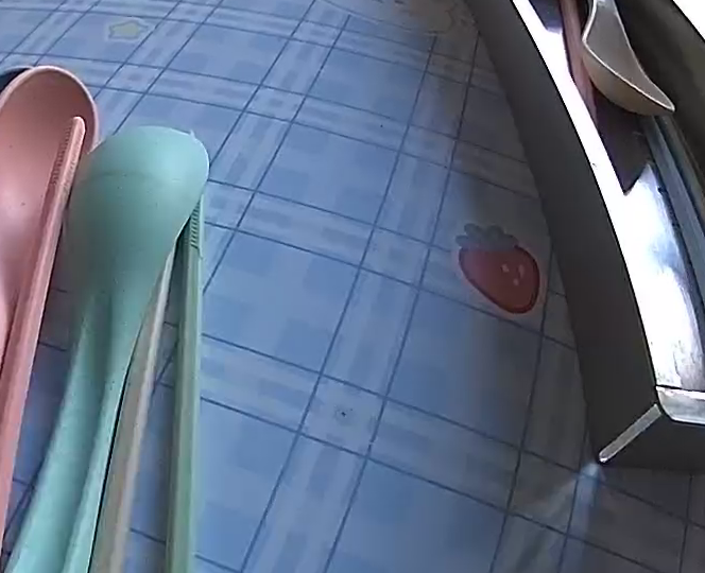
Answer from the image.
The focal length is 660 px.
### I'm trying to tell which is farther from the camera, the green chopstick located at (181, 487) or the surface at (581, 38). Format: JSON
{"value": "surface at (581, 38)"}

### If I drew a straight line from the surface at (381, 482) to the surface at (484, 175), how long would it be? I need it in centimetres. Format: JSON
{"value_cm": 10.9}

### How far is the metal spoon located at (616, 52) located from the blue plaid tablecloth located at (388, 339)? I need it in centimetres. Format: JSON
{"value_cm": 17.9}

